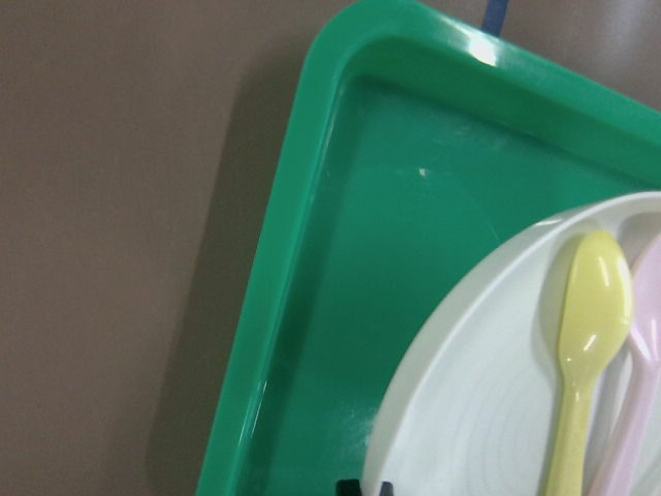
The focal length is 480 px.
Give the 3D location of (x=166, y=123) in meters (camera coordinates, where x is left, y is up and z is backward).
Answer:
(0.067, 0.052, -0.195)

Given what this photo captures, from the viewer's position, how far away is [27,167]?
7.23 inches

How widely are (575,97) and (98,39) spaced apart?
0.199m

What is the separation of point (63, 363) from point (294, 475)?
0.124m

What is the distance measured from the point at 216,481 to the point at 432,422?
10.2 cm

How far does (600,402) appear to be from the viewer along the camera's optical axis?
186mm

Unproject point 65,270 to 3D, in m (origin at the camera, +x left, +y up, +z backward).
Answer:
(0.108, -0.008, -0.195)

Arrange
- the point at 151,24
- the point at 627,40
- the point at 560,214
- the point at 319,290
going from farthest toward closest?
the point at 627,40 → the point at 319,290 → the point at 151,24 → the point at 560,214

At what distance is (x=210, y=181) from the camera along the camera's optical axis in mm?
204

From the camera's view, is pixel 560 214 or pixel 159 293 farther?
pixel 159 293

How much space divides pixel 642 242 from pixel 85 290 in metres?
0.218

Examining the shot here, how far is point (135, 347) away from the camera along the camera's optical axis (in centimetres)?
21.0

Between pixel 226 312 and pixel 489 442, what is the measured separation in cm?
12.1

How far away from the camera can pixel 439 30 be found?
186mm

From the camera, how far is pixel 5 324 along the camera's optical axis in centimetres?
19.3

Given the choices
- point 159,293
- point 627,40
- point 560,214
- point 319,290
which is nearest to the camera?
point 560,214

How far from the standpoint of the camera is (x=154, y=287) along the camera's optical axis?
207 mm

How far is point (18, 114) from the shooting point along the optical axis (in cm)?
17.9

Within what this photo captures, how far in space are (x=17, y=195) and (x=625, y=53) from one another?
299mm

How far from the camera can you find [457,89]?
21.6cm

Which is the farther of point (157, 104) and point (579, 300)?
point (157, 104)

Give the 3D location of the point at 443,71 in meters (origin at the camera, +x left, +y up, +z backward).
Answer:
(-0.048, 0.076, -0.204)
